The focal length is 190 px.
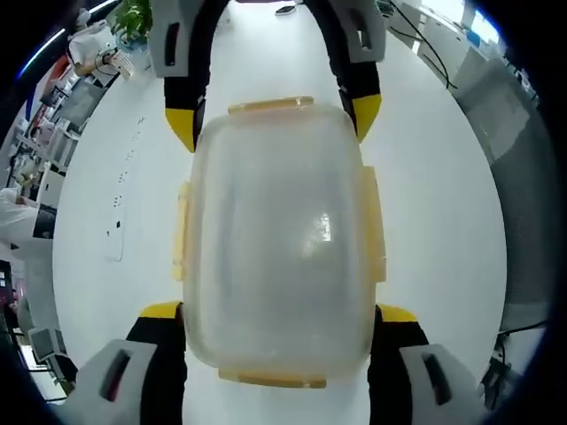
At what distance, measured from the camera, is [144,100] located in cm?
28.5

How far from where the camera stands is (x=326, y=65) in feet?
0.71

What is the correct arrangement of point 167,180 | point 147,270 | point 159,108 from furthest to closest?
point 159,108 → point 167,180 → point 147,270

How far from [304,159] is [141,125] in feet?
1.15

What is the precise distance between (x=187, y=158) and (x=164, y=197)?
5.7 cm

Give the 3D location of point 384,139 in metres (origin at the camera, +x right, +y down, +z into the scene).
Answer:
(0.118, -0.091, 0.176)

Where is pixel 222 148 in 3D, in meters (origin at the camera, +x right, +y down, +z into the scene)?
(-0.046, -0.055, 0.134)

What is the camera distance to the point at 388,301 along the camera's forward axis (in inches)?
5.55

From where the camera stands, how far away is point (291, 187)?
0.408 ft

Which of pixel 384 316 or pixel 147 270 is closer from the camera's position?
pixel 384 316

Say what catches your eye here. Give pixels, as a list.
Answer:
- white table [443, 195]
- clear plastic container [279, 230]

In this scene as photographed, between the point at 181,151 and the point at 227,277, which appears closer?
the point at 227,277

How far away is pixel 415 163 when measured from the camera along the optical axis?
165 mm

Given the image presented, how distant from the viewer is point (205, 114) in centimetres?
22.4

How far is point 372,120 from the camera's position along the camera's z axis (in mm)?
102

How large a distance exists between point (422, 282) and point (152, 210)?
1.048 feet

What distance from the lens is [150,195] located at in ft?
0.68

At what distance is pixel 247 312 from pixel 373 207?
0.349 feet
